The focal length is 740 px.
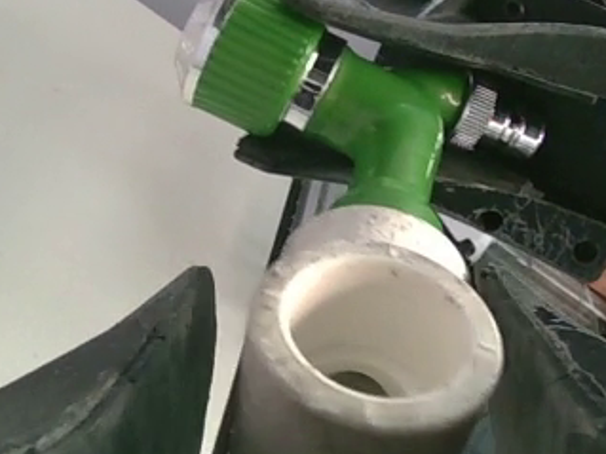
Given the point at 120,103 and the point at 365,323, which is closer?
the point at 365,323

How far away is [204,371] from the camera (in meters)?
0.14

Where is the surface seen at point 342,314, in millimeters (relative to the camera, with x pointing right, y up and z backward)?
(7, -14, -121)

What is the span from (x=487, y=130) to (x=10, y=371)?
355mm

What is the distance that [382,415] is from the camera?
100 millimetres

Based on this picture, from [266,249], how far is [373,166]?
1.587 feet

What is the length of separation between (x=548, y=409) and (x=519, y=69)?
124 millimetres

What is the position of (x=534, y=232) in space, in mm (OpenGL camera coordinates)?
(73, -2, -227)

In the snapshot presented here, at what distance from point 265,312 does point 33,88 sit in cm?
54.4

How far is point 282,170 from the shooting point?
197 mm

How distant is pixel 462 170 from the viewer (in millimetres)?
215

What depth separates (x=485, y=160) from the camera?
8.62 inches

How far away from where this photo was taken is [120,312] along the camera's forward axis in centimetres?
52.7

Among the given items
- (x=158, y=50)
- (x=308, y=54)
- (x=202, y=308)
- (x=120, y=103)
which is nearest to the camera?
(x=202, y=308)

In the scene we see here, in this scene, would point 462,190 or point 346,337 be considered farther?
point 462,190

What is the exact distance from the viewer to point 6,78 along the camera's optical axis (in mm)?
586

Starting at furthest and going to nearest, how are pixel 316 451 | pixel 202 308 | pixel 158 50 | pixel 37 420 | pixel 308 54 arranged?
pixel 158 50 → pixel 308 54 → pixel 202 308 → pixel 316 451 → pixel 37 420

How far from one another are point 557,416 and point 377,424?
0.077ft

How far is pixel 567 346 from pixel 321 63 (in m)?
0.10

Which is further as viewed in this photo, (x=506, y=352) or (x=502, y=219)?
(x=502, y=219)

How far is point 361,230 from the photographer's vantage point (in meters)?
0.13

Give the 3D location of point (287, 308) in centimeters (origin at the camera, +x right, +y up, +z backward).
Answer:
(-0.2, -1.2, -11.2)

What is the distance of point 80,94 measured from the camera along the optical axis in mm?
623
